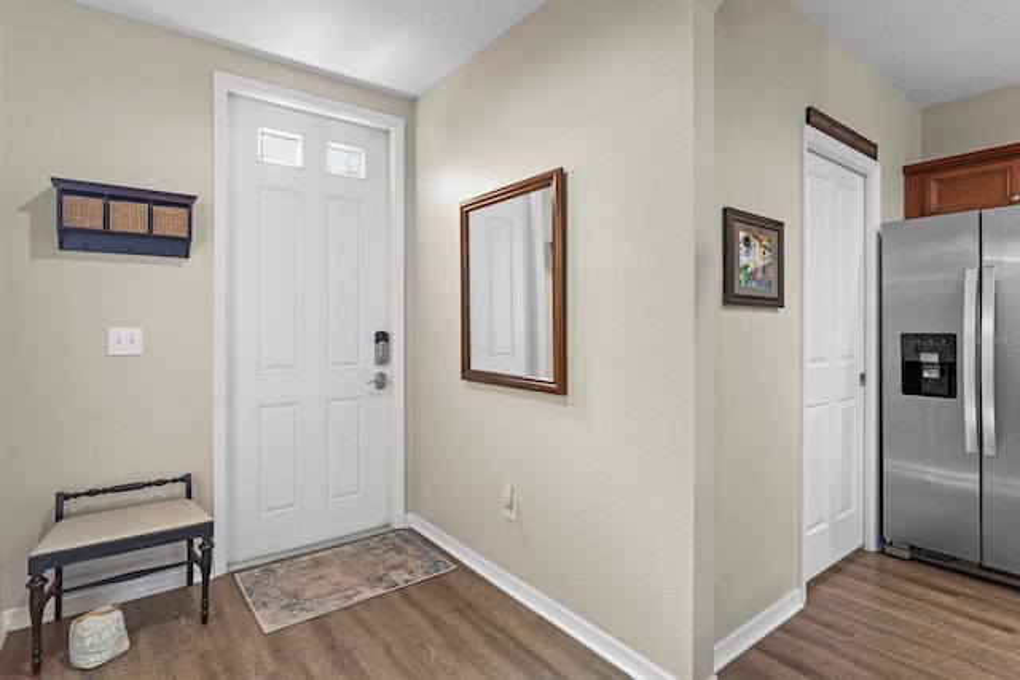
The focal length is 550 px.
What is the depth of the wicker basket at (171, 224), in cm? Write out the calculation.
Edge pixels: (152, 222), (189, 222)
Physical span ≈ 17.1 cm
Span in the image = 189 − 152 = 37 px
Distance from the camera = focal length × physical span / span in the image = 550 × 17.1 / 37 = 254.2 cm
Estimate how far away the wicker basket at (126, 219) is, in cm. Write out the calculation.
Edge pixels: (108, 217), (148, 217)
Physical span ≈ 17.4 cm
Span in the image = 148 − 108 = 40 px
Distance from the camera = focal length × physical span / span in the image = 550 × 17.4 / 40 = 239.2 cm
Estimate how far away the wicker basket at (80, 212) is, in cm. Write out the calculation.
Edge pixels: (61, 212), (104, 211)
Physical span ≈ 17.9 cm
Span in the image = √((104 − 61)² + (212 − 211)²) = 43 px
Distance from the camera = focal length × physical span / span in the image = 550 × 17.9 / 43 = 229.0 cm
